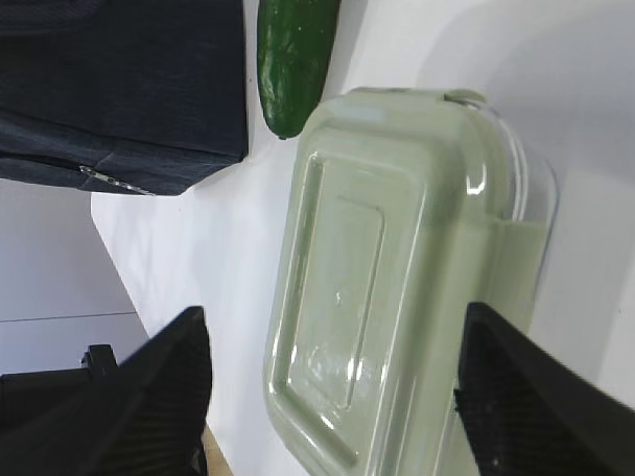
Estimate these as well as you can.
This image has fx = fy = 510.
Along the line the hand is pointing, how far ahead of the fingertips does the lunch box near (x=386, y=283) lie? Answer in inches. Tell me briefly.
=> That'd be 1.6 in.
Where does the lunch box near (x=386, y=283) sit, left or right, with respect to the gripper? Tell me briefly.
=> Right, that's it.
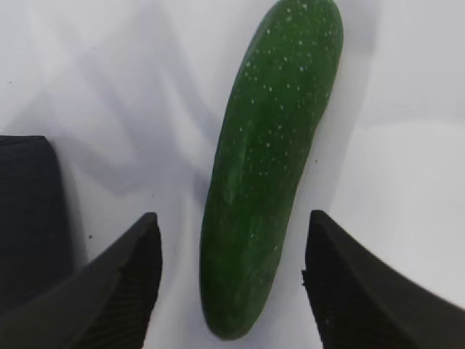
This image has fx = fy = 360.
Along the line the hand is pointing, how far ahead of the fingertips does the cucumber lie? Answer in inches. Tell me briefly.
=> That'd be 1.9 in.
Where does the cucumber sit, left or right, with respect to the gripper? Tell me briefly.
=> Right, that's it.
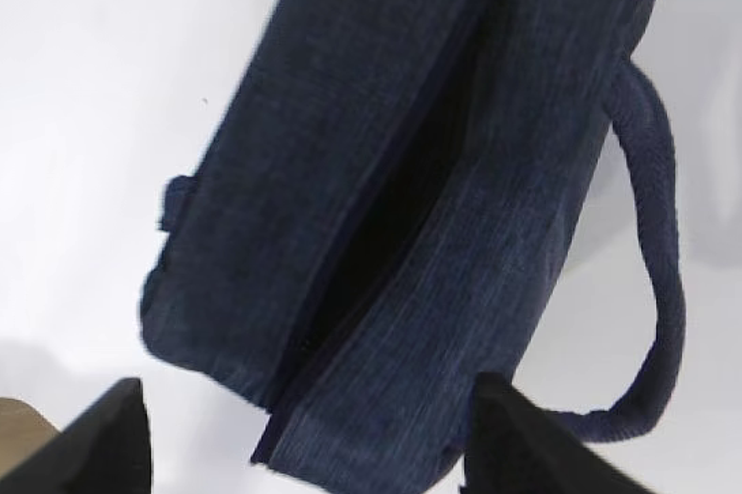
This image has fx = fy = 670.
Along the line the hand is pointing, how far ahead of the fingertips does the lunch bag near (x=415, y=196) lie? Answer in inches. Tell me briefly.
=> That'd be 3.6 in.
Where does the lunch bag near (x=415, y=196) sit, left or right, with respect to the gripper? Tell me briefly.
=> Right, that's it.
